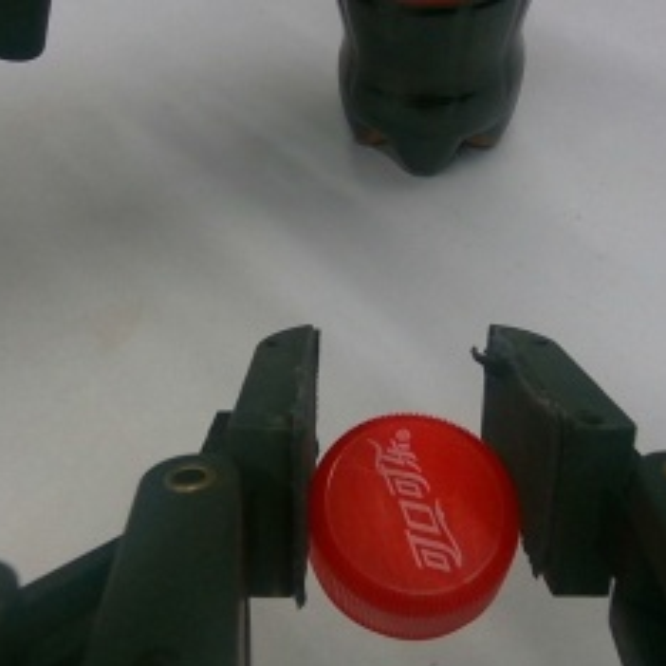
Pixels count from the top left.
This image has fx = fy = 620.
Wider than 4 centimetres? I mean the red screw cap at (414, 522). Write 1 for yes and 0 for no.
0

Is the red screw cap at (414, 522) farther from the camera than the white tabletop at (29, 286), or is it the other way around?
My answer is the white tabletop.

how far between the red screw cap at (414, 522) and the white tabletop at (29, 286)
Around 186 millimetres, point to point.

